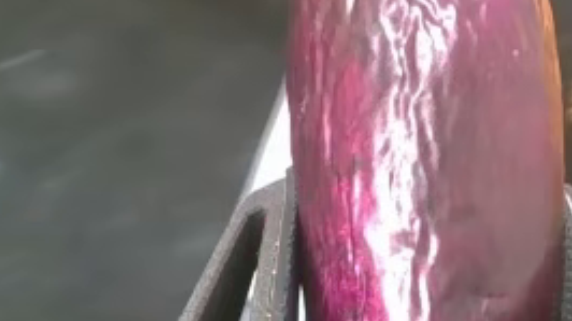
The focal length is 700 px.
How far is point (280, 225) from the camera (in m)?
0.109
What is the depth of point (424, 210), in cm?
9.6
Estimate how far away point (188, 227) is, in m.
0.204
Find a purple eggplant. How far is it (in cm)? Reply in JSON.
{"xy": [424, 212], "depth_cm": 9.6}
